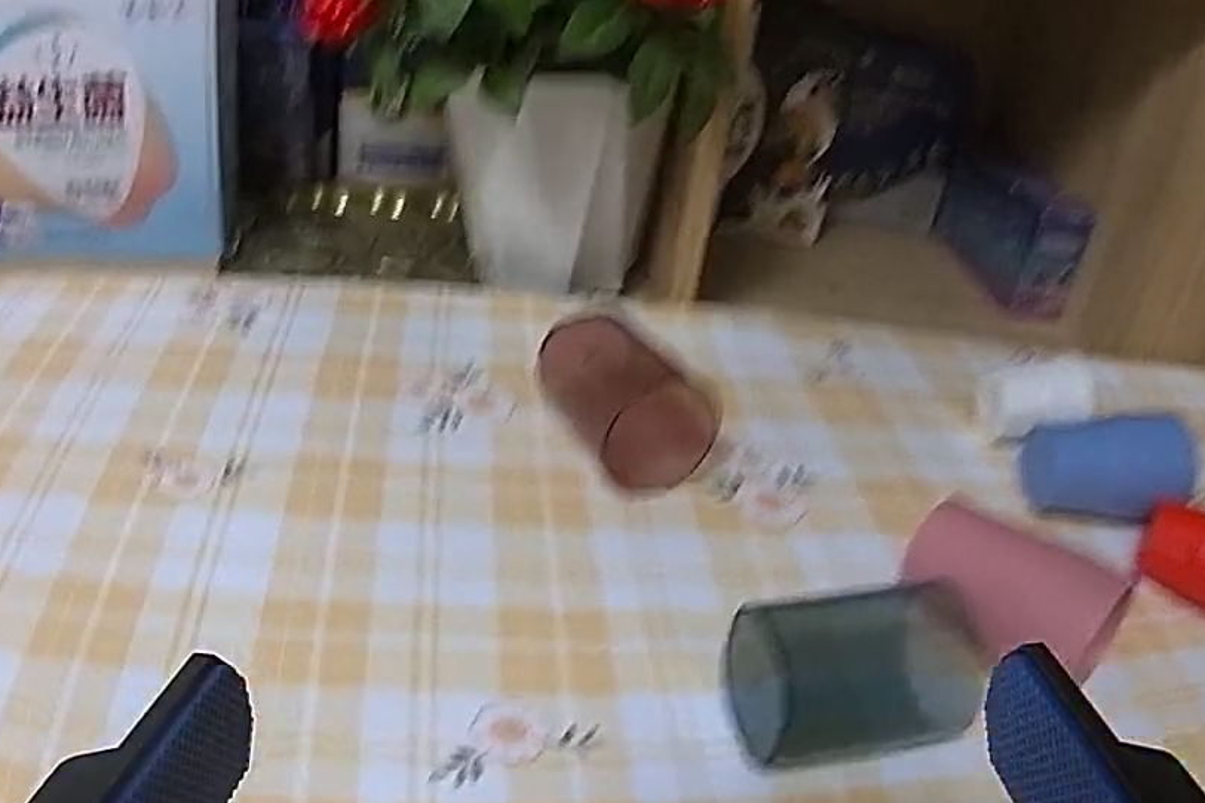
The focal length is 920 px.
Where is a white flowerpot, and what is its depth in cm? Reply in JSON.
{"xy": [557, 180], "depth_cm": 61.4}
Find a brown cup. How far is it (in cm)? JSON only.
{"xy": [631, 407], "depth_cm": 45.7}
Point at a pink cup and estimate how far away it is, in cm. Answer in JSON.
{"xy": [1027, 588], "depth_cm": 37.7}
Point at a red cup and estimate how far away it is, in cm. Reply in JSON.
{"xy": [1199, 555], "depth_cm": 43.9}
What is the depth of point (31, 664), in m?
0.320
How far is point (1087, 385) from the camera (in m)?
0.552
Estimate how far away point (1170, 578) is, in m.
0.456
